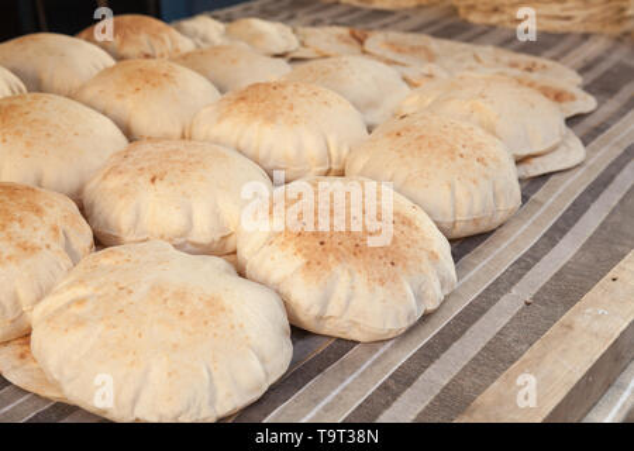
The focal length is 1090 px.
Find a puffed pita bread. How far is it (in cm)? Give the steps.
Location: (161, 334)
Edges: (34, 326), (290, 346)
Span in pixels = sqrt((290 - 34)^2 + (346 - 326)^2) = 257 px
Physical span ≈ 16.5 cm
Distance from the camera = focal length * physical span / span in pixels = 1090 * 16.5 / 257 = 70.0 cm
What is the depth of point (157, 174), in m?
0.840
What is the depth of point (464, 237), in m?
0.908
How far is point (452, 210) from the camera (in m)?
0.876
